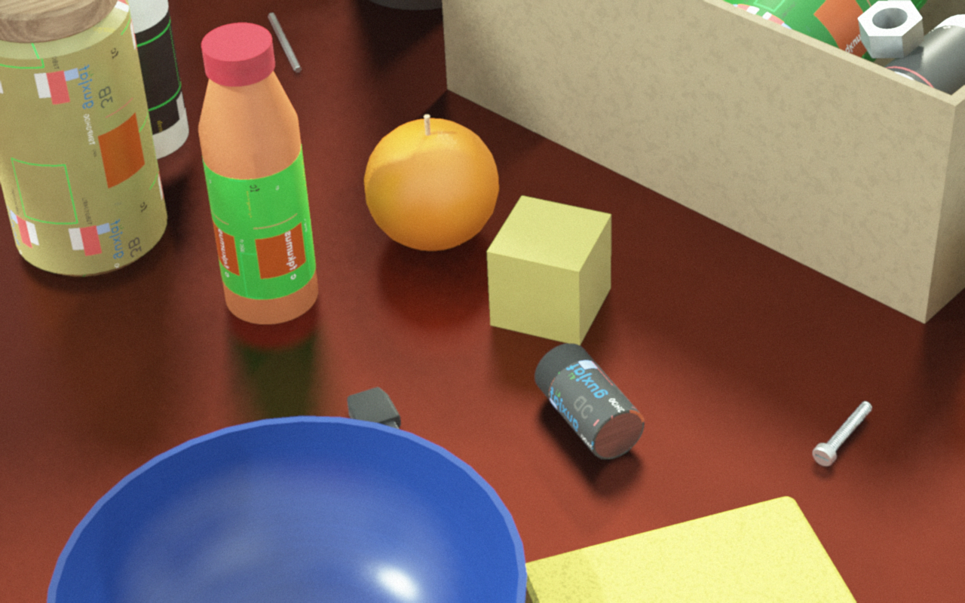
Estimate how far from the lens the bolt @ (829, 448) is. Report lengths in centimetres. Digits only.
82.2
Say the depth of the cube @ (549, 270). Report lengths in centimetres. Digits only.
86.9
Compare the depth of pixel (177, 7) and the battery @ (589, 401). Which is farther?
pixel (177, 7)
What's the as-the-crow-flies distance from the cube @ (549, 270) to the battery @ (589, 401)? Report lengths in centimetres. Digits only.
7.2
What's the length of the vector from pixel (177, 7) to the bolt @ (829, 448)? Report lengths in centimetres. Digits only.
50.2
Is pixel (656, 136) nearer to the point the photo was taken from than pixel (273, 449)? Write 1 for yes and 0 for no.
0
